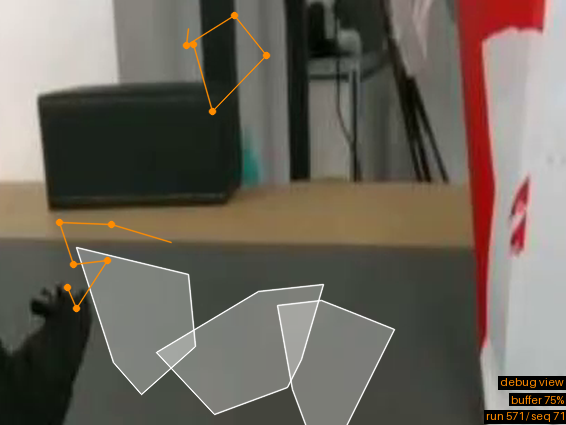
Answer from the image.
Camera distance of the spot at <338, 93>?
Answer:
2260 mm.
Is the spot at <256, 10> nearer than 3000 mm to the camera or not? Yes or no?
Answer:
yes
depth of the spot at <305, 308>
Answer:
That's 481 mm.
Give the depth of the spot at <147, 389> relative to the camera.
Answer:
Approximately 387 mm.
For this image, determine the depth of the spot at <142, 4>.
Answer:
It's about 973 mm away.
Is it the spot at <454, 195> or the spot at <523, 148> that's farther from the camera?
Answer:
The spot at <454, 195> sits farther back.
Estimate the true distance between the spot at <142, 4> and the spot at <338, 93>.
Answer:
It's about 1344 mm.
